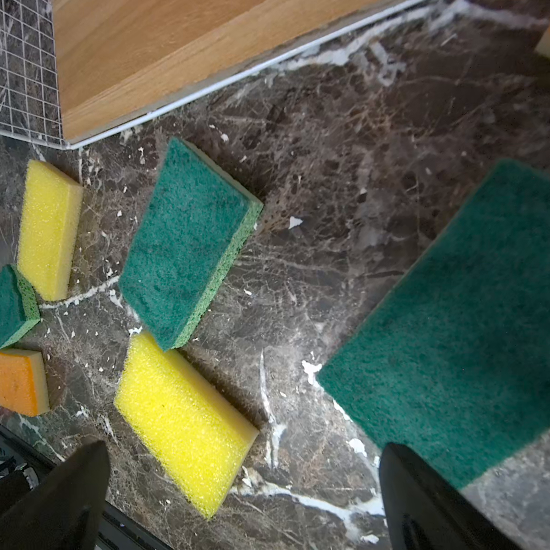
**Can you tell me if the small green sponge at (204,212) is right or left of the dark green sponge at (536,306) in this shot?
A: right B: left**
B: left

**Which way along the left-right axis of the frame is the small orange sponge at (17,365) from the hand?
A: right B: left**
B: left

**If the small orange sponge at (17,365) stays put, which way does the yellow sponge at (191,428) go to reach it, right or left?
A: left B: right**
A: left

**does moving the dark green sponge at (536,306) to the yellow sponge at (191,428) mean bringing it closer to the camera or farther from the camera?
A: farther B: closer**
A: farther

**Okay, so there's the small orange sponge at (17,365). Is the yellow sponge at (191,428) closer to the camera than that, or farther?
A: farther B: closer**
B: closer

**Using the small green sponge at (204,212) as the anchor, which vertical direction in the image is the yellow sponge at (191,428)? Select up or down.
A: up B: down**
B: down

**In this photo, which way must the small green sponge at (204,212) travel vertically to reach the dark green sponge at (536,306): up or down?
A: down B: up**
A: down

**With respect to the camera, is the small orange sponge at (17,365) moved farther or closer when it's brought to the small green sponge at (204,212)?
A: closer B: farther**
A: closer

